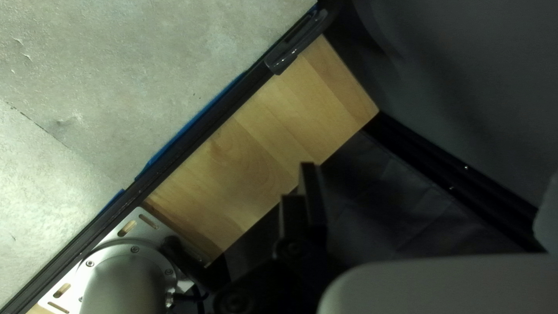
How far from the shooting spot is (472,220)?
55.3 centimetres

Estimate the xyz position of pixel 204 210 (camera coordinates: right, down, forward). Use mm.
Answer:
(-96, 68, 508)

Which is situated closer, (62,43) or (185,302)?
(62,43)

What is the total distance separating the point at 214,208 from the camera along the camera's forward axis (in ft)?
1.68

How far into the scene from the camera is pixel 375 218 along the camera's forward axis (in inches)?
26.66

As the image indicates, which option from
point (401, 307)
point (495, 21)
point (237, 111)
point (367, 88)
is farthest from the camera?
point (367, 88)

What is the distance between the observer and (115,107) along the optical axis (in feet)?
1.41

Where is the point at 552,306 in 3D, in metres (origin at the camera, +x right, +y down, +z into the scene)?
(0.048, 0.026, 0.073)

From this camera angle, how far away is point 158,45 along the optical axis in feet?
1.37

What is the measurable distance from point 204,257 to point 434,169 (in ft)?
1.26

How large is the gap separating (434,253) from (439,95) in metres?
0.21

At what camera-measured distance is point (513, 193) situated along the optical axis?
0.55m

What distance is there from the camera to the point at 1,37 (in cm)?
37.6

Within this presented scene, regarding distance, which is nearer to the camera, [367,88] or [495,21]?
[495,21]

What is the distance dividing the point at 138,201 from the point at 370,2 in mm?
375

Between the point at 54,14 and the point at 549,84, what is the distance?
44.9 centimetres

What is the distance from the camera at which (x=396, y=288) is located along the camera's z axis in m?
0.08

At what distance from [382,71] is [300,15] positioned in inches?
10.09

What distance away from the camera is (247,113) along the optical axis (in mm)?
475

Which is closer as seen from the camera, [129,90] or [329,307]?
[329,307]

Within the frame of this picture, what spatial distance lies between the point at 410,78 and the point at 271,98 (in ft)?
0.74

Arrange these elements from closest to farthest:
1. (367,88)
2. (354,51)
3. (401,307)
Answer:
(401,307) < (354,51) < (367,88)

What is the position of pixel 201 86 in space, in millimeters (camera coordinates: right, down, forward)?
(-86, -78, 445)
